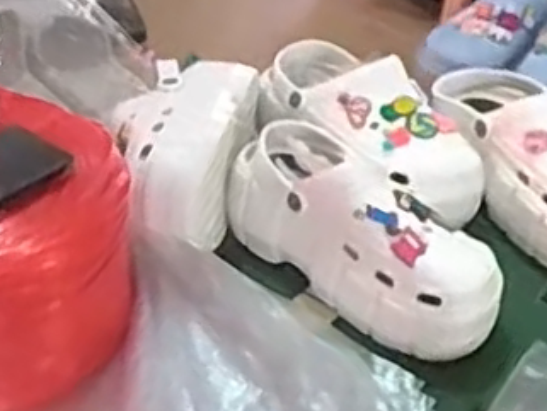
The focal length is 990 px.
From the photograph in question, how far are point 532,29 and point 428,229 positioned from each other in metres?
0.42

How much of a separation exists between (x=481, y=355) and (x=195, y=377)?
22.1 cm

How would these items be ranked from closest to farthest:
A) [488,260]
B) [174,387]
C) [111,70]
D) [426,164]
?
[174,387], [488,260], [426,164], [111,70]

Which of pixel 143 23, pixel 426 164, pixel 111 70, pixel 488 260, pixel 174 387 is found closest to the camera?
pixel 174 387

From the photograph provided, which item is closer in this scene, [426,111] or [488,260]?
[488,260]

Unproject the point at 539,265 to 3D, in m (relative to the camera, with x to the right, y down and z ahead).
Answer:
(0.225, 0.051, 0.873)

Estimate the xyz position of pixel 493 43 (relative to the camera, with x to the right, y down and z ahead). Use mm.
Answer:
(235, -175, 1089)

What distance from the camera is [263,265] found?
0.87 metres

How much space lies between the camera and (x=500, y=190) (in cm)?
90.8

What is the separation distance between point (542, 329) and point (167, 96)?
1.228ft

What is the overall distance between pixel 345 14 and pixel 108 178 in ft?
2.19

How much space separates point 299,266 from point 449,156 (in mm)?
178

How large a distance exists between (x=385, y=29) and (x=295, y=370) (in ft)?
2.25

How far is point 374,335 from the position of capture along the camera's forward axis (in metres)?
0.79

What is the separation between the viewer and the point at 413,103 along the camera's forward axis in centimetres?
90.5

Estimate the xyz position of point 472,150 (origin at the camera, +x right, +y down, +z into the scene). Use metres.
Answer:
(0.177, -0.049, 0.904)

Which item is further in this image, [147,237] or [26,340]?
[147,237]

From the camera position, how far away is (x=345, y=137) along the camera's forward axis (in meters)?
0.90

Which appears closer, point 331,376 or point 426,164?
point 331,376

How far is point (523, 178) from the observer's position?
34.66 inches

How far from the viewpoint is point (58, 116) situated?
786 mm

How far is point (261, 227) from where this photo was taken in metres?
0.84
